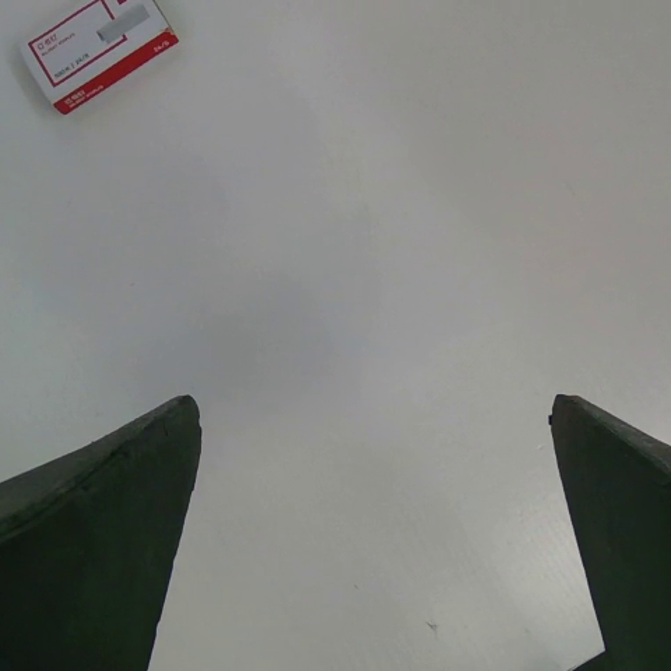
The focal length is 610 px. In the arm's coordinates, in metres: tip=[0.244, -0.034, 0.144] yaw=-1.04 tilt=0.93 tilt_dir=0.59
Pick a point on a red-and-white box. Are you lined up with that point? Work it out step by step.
Red-and-white box: at (113, 34)
Where the gripper would land, going straight down: (402, 391)
Gap right in the picture ≈ -0.136 m
Gap up in the picture ≈ 0.171 m
Picture right, in the arm's axes = (cos(yaw), sin(yaw)) = (cos(-1.04), sin(-1.04)) = (0.506, -0.862)
Picture up, in the arm's axes = (-sin(yaw), cos(yaw)) = (0.862, 0.506)
Move = gap right · picture right + gap up · picture up = -0.136 · (0.506, -0.862) + 0.171 · (0.862, 0.506) = (0.079, 0.204) m
Target = tip + move = (0.244, -0.034) + (0.079, 0.204) = (0.323, 0.170) m
Distance to move = √(0.079² + 0.204²) = 0.219 m
Lined up (within 0.02 m)? 0.219 ≥ 0.02, so no
